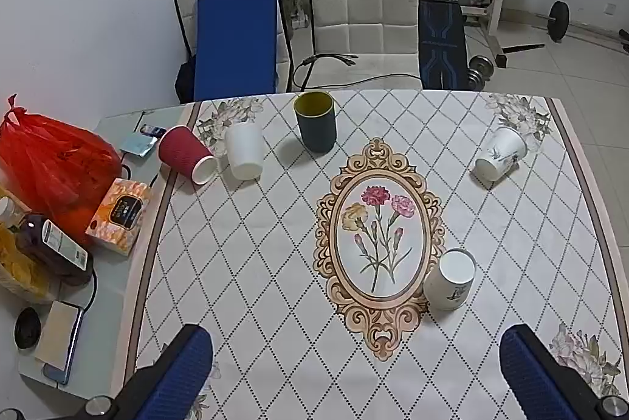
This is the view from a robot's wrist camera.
The tissue box at (120,215) and the plain white cup at (243,151): distance (centimeters)?

Around 28.5cm

Estimate how far from the lens the red cup at (187,154) is. Measure in centimeters.

Around 68.8cm

Tell me the width of the white printed cup at (450,279) in the real world. Measure in centimeters.

Around 6.5cm

The tissue box and the floral tablecloth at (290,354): which is further from the camera?

The tissue box

How far is it from the red cup at (187,154) over to the brown bottle at (53,251) (centimeters)?

Around 33.3cm

